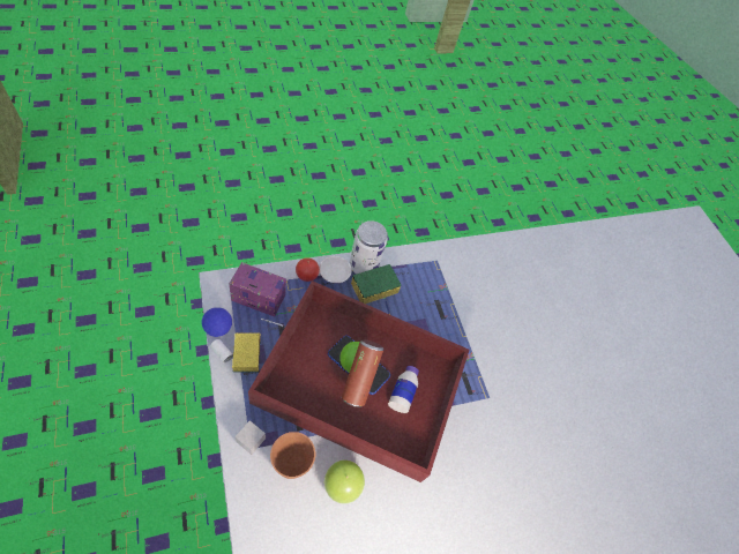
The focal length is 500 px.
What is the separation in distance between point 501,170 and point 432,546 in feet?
6.96

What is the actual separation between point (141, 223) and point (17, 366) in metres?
0.72

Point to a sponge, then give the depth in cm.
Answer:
[246,352], 111.2 cm

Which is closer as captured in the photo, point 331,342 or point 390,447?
point 390,447

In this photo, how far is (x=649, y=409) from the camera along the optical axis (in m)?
1.23

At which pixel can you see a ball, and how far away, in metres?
(216, 322), 1.101 metres

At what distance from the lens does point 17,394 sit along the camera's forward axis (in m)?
1.71

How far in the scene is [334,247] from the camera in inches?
88.44

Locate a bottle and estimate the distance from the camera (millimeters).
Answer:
(404, 390), 1098 millimeters

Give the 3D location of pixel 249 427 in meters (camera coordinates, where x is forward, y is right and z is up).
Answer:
(1.012, -0.242, -0.305)

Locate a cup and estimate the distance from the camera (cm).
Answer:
[292,455], 103.4 cm

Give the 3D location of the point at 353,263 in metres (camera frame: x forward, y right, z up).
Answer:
(1.272, -0.040, 0.034)

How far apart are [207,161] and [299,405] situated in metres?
1.67

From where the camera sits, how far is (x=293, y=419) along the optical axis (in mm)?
1045

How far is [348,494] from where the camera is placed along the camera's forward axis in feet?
3.13

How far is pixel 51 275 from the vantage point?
77.07 inches

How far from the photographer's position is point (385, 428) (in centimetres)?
109.4

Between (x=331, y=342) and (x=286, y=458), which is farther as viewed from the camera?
(x=331, y=342)

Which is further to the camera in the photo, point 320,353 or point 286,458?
point 320,353

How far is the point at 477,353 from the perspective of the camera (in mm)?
1235

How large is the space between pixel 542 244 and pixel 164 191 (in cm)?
166.6
